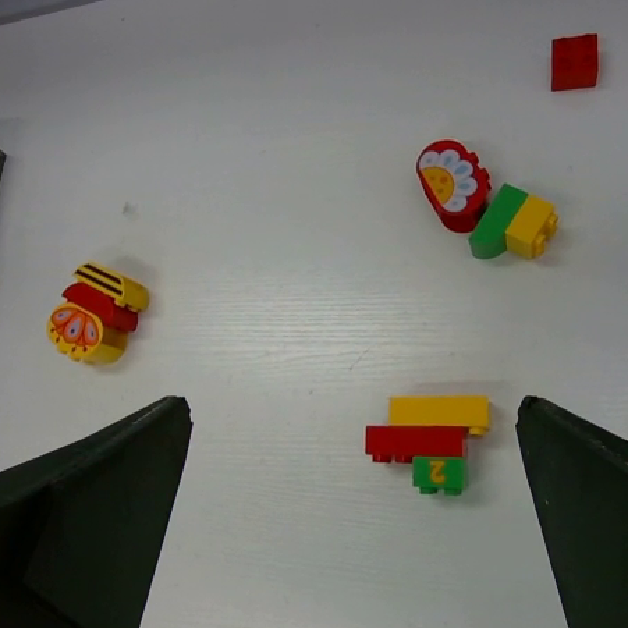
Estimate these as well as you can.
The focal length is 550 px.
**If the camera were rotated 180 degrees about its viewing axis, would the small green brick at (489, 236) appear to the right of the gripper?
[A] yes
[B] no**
B

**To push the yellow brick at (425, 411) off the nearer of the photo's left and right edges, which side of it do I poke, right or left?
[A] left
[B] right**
A

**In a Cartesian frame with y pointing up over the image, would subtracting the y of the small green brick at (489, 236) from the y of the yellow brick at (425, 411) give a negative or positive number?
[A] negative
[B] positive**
A

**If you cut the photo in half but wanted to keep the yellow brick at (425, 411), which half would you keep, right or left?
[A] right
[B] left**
A

